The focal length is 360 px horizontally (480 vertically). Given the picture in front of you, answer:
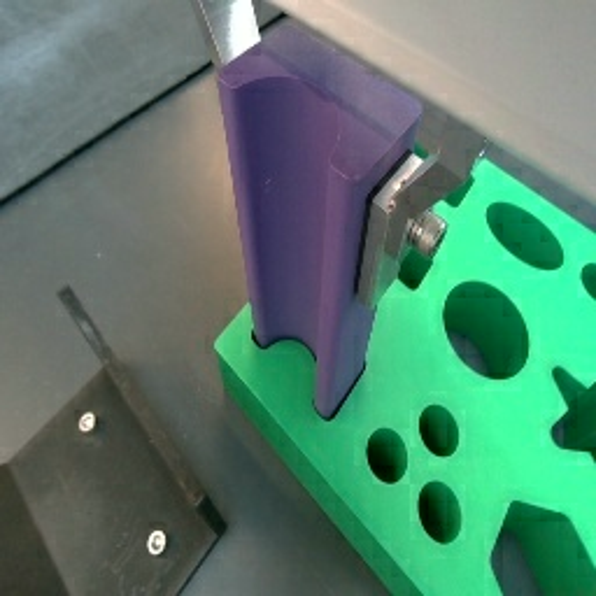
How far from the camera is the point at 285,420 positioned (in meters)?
0.19

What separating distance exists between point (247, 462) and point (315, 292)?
0.11 metres

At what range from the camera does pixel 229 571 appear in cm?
20.5

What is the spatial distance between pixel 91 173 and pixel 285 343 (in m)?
0.24

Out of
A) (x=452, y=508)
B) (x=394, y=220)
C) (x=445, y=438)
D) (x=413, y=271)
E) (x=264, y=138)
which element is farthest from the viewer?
(x=413, y=271)

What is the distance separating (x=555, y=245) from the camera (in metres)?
0.26

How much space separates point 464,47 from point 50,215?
0.34 meters

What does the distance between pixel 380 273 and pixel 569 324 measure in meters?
0.18

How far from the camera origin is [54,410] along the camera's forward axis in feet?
0.78

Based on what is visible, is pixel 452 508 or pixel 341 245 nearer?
pixel 341 245

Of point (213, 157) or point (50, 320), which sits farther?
point (213, 157)

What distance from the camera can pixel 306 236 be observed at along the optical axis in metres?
0.15

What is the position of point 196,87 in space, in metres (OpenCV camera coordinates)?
(-0.102, -0.170, 0.388)

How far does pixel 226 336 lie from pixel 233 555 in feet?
0.31

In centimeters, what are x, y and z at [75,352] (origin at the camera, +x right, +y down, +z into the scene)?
(-15.4, 2.9, 25.7)

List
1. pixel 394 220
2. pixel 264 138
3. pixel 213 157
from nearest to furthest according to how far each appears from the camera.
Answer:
pixel 394 220 < pixel 264 138 < pixel 213 157

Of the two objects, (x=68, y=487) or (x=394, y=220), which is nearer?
(x=394, y=220)

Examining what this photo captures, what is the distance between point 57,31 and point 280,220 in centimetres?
31.8

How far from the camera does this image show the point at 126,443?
22.5 centimetres

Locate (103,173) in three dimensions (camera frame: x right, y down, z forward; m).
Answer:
(-0.172, -0.086, 0.330)

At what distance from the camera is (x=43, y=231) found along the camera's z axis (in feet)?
0.98

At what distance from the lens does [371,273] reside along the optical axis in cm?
12.1

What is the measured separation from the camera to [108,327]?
266mm
